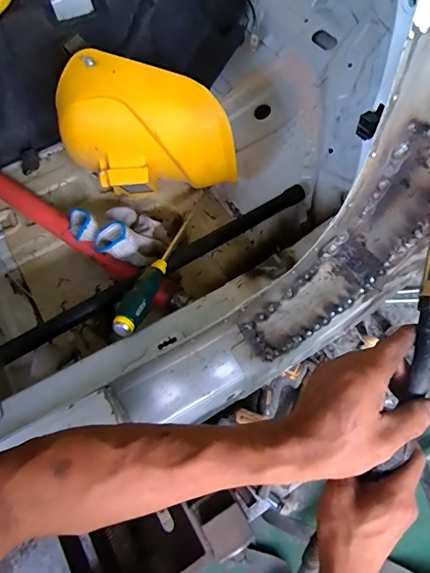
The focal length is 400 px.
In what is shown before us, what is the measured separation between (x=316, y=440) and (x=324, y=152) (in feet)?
1.67

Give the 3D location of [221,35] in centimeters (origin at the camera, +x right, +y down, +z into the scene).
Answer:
(1.4, -49.4, 78.2)

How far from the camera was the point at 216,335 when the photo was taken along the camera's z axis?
494 mm

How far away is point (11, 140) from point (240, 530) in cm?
87.2

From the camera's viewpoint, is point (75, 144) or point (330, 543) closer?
point (330, 543)

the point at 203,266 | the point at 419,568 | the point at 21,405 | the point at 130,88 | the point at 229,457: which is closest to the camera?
the point at 229,457

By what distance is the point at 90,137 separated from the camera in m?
0.60

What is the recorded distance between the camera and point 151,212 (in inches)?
28.48

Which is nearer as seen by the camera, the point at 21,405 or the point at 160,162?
the point at 21,405

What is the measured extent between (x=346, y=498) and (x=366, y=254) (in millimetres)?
254

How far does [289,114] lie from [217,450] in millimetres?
647

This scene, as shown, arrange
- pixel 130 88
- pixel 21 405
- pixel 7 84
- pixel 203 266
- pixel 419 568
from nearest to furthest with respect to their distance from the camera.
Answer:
1. pixel 21 405
2. pixel 130 88
3. pixel 203 266
4. pixel 7 84
5. pixel 419 568

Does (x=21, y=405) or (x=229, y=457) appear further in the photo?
(x=21, y=405)

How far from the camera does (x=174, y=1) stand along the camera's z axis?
2.381 feet

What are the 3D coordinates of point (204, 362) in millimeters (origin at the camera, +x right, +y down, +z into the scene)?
(-12, 92, 483)

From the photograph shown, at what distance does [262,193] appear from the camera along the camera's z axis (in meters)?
0.72

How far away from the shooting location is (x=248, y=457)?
307 millimetres

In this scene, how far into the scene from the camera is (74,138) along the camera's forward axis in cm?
60.4

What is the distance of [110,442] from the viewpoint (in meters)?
0.32

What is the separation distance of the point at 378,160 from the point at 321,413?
231 millimetres

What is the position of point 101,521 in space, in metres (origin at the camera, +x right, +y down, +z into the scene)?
(-0.095, 0.197, 0.332)

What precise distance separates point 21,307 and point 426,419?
0.59 meters

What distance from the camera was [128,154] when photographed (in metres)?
0.61
